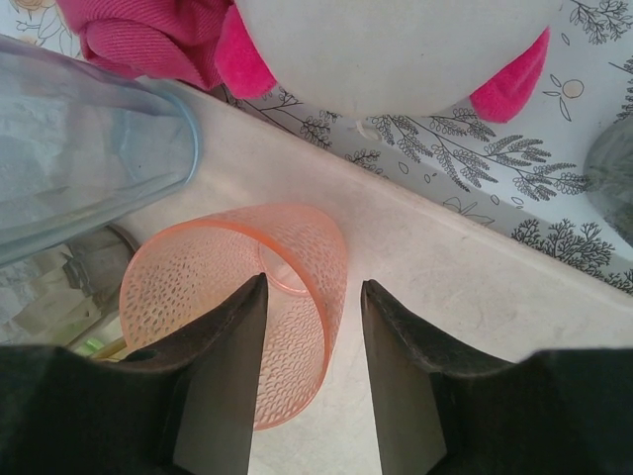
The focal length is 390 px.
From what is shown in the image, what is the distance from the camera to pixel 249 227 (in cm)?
11.4

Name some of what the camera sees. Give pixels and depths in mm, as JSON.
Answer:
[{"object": "pink tumbler", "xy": [198, 287], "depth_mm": 171}, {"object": "tray", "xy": [465, 327], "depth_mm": 209}]

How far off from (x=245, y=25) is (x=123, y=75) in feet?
0.263

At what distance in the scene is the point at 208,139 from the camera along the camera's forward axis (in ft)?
0.709

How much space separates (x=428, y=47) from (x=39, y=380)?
12.7 cm

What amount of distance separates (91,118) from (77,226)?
0.130 feet

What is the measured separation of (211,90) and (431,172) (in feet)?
0.414

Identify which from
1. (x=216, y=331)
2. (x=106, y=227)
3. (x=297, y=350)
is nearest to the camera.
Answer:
(x=216, y=331)

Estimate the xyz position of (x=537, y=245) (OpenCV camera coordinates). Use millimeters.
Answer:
(109, 5, 193)

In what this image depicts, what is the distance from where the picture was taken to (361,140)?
0.201 metres

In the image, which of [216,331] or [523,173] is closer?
[216,331]

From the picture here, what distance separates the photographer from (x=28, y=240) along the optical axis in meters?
0.123

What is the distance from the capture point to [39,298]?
17.1 centimetres

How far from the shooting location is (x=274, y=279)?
224mm

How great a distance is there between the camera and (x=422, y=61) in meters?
0.124

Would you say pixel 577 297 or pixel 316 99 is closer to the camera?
pixel 316 99

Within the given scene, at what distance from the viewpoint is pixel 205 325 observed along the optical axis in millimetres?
96

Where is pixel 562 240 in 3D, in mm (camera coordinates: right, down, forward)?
(120, 2, 190)
